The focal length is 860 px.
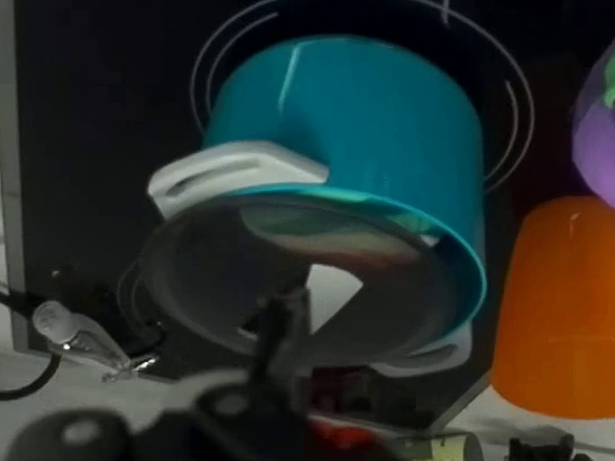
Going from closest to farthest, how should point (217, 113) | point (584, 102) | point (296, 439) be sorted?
point (296, 439) → point (584, 102) → point (217, 113)

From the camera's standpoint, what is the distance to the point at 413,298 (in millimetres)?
300

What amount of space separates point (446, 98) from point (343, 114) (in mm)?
45

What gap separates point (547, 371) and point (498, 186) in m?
0.084

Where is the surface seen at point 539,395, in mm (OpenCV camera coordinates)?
(103, 73, 375)

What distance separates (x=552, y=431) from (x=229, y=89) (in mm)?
410

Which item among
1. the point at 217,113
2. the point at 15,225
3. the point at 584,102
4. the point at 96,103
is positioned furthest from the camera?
the point at 15,225

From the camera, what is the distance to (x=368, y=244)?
277 mm

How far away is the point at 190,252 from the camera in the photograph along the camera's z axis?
0.961ft

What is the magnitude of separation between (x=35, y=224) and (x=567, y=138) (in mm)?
272

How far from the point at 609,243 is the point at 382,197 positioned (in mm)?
136

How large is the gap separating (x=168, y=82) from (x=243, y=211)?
0.334 feet

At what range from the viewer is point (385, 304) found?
30.3 centimetres

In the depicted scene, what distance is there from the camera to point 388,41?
0.315 metres

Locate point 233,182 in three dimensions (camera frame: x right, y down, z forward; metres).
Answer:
(-0.022, -0.015, 0.265)

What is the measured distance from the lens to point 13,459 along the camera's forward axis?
0.107 metres

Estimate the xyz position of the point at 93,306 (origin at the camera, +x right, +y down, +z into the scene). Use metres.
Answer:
(-0.126, 0.045, 0.523)

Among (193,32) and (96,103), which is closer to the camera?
(193,32)

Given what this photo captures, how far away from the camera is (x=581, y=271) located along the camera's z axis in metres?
0.338

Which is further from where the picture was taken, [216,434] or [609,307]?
[609,307]

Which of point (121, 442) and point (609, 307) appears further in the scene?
point (609, 307)

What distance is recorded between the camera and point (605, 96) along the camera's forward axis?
268 millimetres

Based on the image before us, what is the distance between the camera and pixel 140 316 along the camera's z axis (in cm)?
52.8
